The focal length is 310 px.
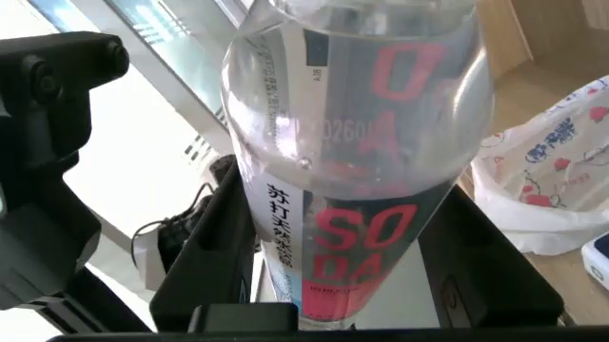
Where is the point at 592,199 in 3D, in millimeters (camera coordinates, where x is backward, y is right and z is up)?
(-502, 471, -51)

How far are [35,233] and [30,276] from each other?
3.6 cm

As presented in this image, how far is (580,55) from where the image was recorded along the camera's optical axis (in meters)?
0.770

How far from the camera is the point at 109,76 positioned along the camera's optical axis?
195mm

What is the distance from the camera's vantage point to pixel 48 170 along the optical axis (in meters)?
0.198

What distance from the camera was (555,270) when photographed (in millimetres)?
464

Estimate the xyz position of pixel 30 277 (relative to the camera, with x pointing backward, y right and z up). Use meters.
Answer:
(-0.211, -0.188, -0.075)

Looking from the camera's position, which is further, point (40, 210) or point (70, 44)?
point (40, 210)

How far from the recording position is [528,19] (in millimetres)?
823

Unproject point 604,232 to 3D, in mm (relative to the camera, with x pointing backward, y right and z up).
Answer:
(-444, 434, -92)

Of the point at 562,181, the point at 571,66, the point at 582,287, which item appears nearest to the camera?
the point at 582,287

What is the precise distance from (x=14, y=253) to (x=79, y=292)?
5.7 cm

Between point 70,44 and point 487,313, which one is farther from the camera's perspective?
point 70,44

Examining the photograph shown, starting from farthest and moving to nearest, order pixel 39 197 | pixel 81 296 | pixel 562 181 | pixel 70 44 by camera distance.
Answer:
pixel 562 181 > pixel 81 296 > pixel 39 197 > pixel 70 44

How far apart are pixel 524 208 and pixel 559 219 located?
0.151ft

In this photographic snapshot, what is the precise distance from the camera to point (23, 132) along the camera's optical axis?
0.167 meters

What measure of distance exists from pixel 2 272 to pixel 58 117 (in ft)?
0.397

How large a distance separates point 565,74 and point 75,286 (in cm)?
101.6

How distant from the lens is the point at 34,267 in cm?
20.7

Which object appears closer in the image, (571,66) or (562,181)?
(562,181)

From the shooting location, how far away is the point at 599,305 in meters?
0.404

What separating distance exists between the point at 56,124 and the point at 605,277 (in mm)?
594

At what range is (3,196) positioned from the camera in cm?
17.5
